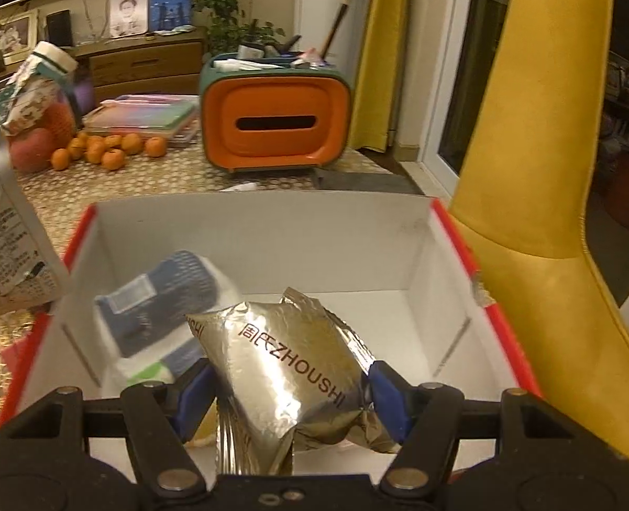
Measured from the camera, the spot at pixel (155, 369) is 256 millimeters away.
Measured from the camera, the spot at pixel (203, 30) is 1534 millimeters away.
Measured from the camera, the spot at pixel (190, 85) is 1522 millimeters away.
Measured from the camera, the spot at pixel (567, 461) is 52 millimeters away.
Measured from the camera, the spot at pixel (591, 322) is 375 millimeters away.
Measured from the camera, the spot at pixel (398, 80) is 1510 millimeters away.
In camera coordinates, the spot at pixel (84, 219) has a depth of 260 millimeters.
